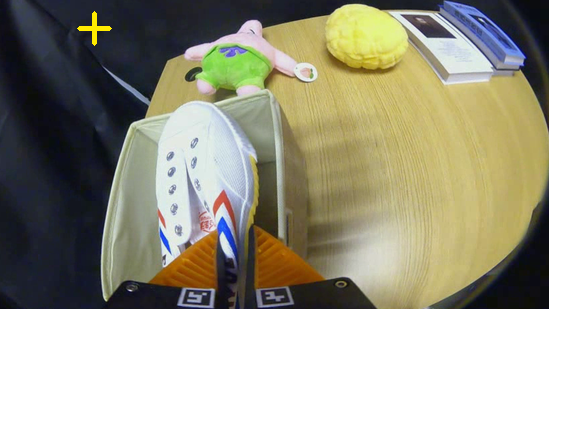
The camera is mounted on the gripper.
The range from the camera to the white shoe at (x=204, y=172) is 136mm.
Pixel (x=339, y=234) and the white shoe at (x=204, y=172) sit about 226mm from each other.
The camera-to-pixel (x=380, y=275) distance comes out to 230mm.
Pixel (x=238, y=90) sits 370mm from the camera.
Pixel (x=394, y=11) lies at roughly 418mm from the camera.
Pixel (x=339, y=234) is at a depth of 276mm.
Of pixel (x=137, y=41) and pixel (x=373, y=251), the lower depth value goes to pixel (x=373, y=251).
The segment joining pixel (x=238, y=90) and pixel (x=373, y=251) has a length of 366mm.
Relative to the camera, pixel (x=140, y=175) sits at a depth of 259mm.
